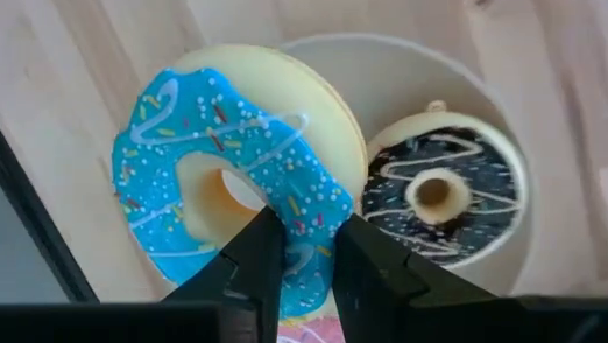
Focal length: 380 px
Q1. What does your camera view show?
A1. My gripper is at a blue-iced toy-like donut over a pale round plate that also holds a dark-iced donut, on a light wooden surface.

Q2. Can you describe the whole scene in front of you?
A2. A pale round plate or shallow bowl sits on a light wood-grain surface, holding a donut with dark icing and pale squiggles. A donut with bright icing and colourful sprinkles is in front of it, at the tips of my black gripper fingers. A bit of something pink shows beneath it at the bottom of the view.

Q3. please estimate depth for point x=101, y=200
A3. Roughly 9.1 in.

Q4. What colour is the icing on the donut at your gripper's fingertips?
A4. The icing is bright blue.

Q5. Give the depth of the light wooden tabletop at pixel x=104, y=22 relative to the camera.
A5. Roughly 7.9 in.

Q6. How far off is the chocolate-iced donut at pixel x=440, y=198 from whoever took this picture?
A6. Roughly 7.7 in.

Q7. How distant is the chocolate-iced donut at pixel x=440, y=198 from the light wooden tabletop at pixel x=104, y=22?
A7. Roughly 8.0 in.

